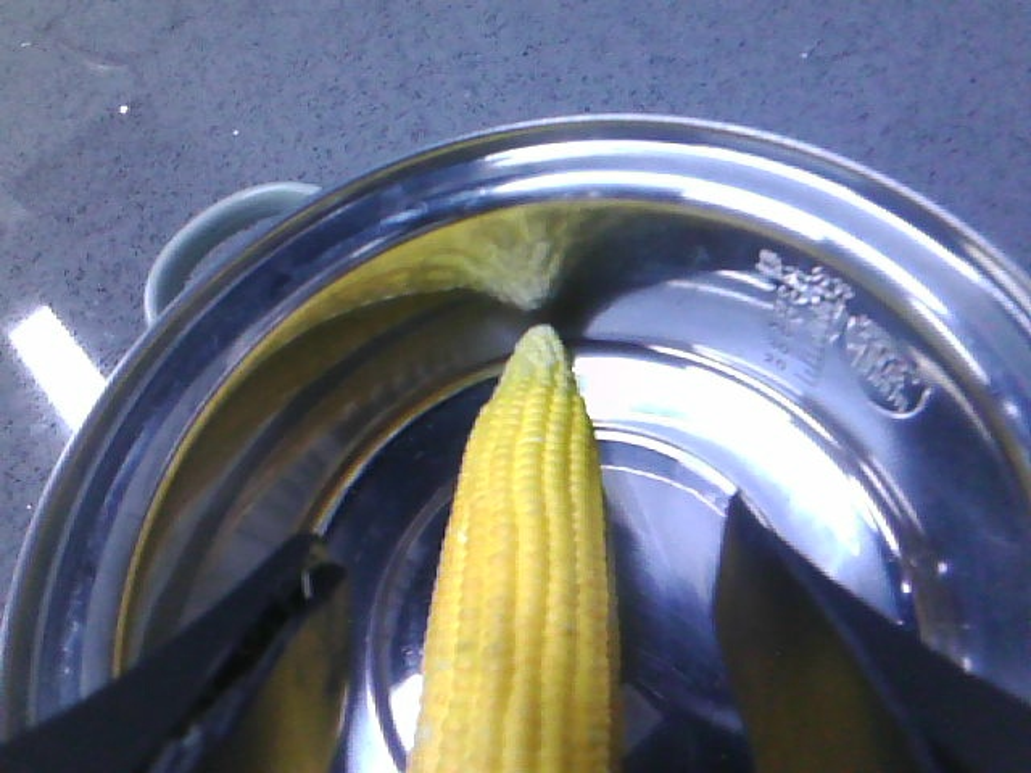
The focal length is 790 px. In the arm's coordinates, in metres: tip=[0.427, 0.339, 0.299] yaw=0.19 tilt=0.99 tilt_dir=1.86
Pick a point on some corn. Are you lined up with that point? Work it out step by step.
Corn: at (521, 636)
Going straight down, the gripper lands at: (590, 713)
Gap right in the picture ≈ -0.014 m
Gap up in the picture ≈ 0.015 m
Picture right, in the arm's axes = (cos(yaw), sin(yaw)) = (cos(0.19), sin(0.19)) = (0.982, 0.189)
Picture up, in the arm's axes = (-sin(yaw), cos(yaw)) = (-0.189, 0.982)
Move = gap right × picture right + gap up × picture up = -0.014 × (0.982, 0.189) + 0.015 × (-0.189, 0.982) = (-0.017, 0.012) m
Goal = tip + move = (0.427, 0.339) + (-0.017, 0.012) = (0.410, 0.351) m
Length of the move = √((-0.017)² + 0.012²) = 0.021 m
Lined up (within 0.02 m)? 0.021 ≥ 0.02, so no
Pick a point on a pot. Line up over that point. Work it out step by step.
Pot: at (793, 337)
Going straight down, the gripper lands at: (590, 713)
Gap right in the picture ≈ 0.065 m
Gap up in the picture ≈ 0.095 m
Picture right, in the arm's axes = (cos(yaw), sin(yaw)) = (cos(0.19), sin(0.19)) = (0.982, 0.189)
Picture up, in the arm's axes = (-sin(yaw), cos(yaw)) = (-0.189, 0.982)
Move = gap right × picture right + gap up × picture up = 0.065 × (0.982, 0.189) + 0.095 × (-0.189, 0.982) = (0.046, 0.106) m
Goal = tip + move = (0.427, 0.339) + (0.046, 0.106) = (0.473, 0.445) m
Length of the move = √(0.046² + 0.106²) = 0.116 m
Already lined up (within 0.02 m)? 0.116 ≥ 0.02, so no
